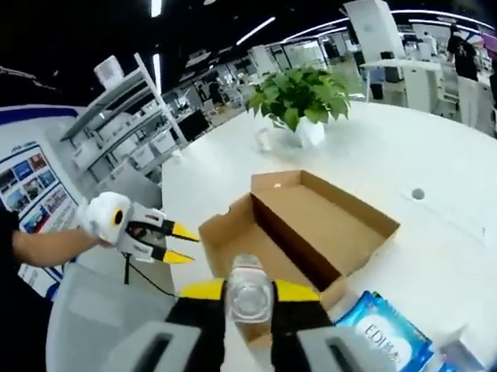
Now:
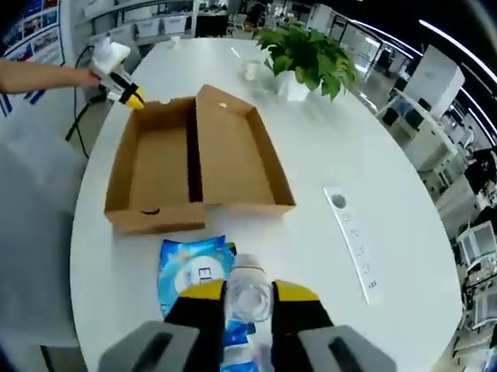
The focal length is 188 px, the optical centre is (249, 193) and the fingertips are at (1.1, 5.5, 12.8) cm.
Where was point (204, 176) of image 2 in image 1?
[323, 254]
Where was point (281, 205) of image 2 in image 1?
[392, 234]
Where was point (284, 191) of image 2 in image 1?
[384, 221]
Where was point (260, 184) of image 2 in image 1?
[361, 229]
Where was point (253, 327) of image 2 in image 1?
[429, 339]
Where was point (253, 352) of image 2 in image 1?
[441, 357]
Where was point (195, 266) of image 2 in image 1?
[362, 330]
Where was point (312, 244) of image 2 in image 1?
[428, 243]
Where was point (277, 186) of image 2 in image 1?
[374, 221]
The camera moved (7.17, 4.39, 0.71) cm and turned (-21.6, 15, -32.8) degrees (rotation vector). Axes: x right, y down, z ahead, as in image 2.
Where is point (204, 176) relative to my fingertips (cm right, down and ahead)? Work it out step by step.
Same point in image 1: (323, 254)
Lens distortion: too large to triangulate
Estimated depth ≈ 27.0 cm
Right of the camera = (x − centre x) × depth / focal length = (204 − 249) × 27.0 / 188 = -6.5 cm
Down from the camera = (y − centre y) × depth / focal length = (176 − 193) × 27.0 / 188 = -2.4 cm
Offset = (right, down, depth) − fingertips = (-6.5, -2.4, 27.0) − (1.1, 5.5, 12.8) = (-7.6, -7.9, 14.2) cm
Is that point where the fingertips would close? no
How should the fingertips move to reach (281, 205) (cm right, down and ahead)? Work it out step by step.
Same point in image 1: (392, 234)
Lens distortion: too large to triangulate
Estimated depth ≈ 30.0 cm
Right of the camera = (x − centre x) × depth / focal length = (281 − 249) × 30.0 / 188 = 5.1 cm
Down from the camera = (y − centre y) × depth / focal length = (205 − 193) × 30.0 / 188 = 1.9 cm
Offset = (right, down, depth) − fingertips = (5.1, 1.9, 30.0) − (1.1, 5.5, 12.8) = (4.0, -3.6, 17.2) cm
Is that point where the fingertips would close? no
